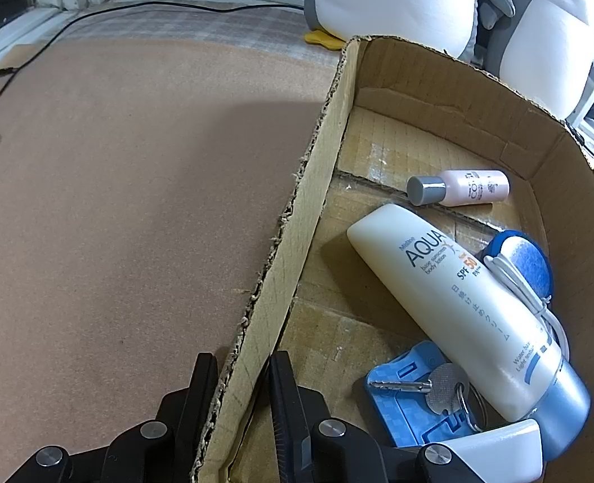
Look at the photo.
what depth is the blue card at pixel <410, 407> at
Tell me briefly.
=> The distance from the camera to the blue card at pixel <410, 407> is 0.117 m.
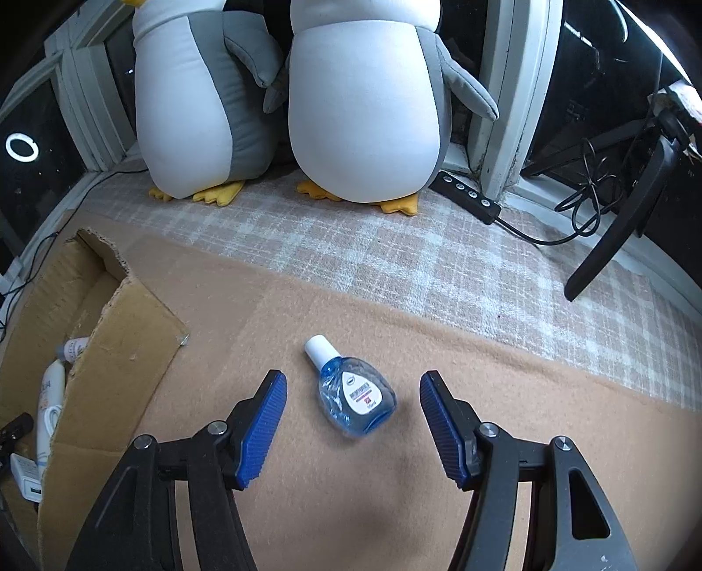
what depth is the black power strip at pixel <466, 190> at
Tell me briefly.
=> The distance from the camera to the black power strip at pixel <466, 190> is 0.211 m.
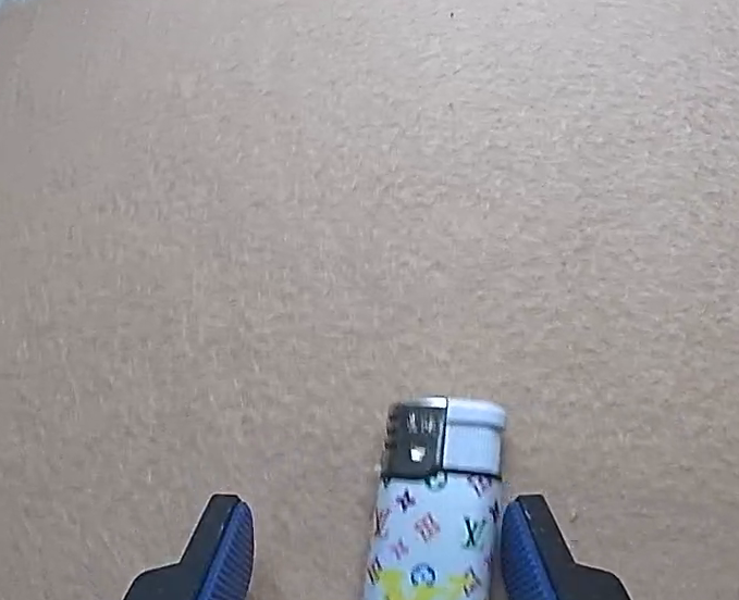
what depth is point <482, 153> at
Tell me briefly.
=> The distance from the camera to point <482, 153> is 0.161 m.
